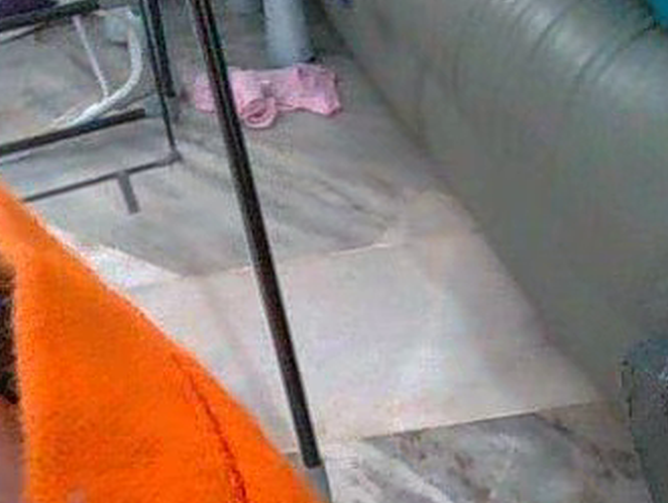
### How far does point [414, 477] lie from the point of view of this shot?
About 829 millimeters.

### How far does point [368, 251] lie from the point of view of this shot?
About 1063 millimeters.

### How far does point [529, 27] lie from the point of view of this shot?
About 743 millimeters.

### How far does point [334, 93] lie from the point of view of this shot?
About 1314 millimeters.

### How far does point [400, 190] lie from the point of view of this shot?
About 1140 millimeters.

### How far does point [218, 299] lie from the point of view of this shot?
About 1022 millimeters.

